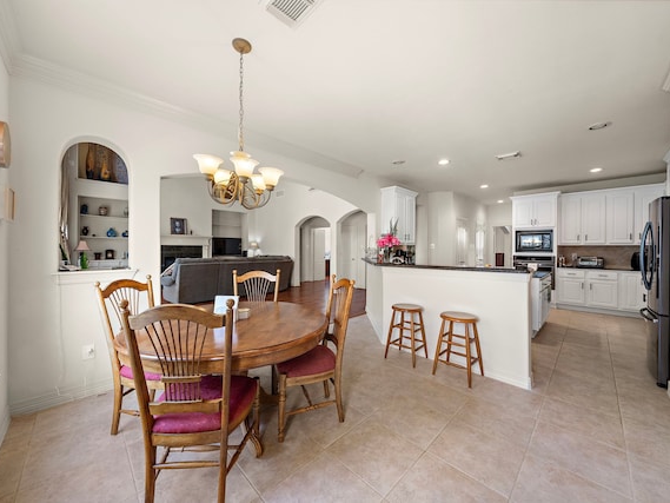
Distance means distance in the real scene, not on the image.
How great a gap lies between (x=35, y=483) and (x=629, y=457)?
3.31 meters

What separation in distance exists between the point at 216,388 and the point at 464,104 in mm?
3056

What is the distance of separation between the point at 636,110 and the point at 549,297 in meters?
2.70

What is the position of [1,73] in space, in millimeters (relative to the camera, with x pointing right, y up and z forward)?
(-2189, 1169, 1821)

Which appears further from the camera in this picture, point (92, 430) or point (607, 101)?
point (607, 101)

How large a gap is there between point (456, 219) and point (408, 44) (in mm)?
5559

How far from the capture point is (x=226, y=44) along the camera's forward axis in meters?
1.86

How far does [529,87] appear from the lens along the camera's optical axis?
2.36 metres

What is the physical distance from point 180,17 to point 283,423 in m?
2.55

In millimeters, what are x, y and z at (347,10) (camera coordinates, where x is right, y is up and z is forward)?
(74, 1378, 1594)

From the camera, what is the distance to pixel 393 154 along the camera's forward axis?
4.07 meters

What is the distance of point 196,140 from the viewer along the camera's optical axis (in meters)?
2.89

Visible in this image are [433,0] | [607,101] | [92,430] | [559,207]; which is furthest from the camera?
[559,207]

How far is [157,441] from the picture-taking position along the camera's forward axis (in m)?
1.25

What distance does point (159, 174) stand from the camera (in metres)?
2.62

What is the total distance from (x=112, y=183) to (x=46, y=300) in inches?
252

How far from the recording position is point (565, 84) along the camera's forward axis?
2.30 m

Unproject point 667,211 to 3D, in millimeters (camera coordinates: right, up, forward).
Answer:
(2813, 340, 2382)

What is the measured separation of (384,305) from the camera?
142 inches

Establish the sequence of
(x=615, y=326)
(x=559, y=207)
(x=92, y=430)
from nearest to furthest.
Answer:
(x=92, y=430)
(x=615, y=326)
(x=559, y=207)

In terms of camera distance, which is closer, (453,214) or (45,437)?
(45,437)

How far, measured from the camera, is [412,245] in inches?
241

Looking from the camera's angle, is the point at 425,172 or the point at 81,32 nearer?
the point at 81,32
